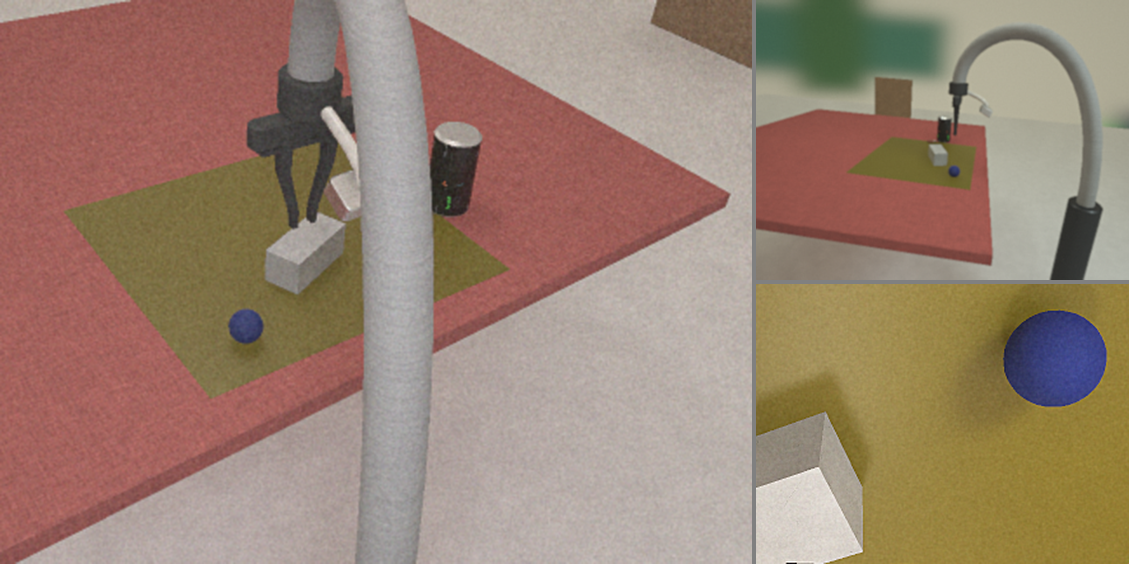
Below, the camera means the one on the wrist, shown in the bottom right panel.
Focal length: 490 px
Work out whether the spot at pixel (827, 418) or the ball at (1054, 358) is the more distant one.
spot at pixel (827, 418)
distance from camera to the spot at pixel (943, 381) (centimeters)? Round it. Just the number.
23
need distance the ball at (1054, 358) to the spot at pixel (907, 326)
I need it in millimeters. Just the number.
64
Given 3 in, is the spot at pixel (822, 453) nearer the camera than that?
No
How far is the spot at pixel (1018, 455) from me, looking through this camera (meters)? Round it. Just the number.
0.26
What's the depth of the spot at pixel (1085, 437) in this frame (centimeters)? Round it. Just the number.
26
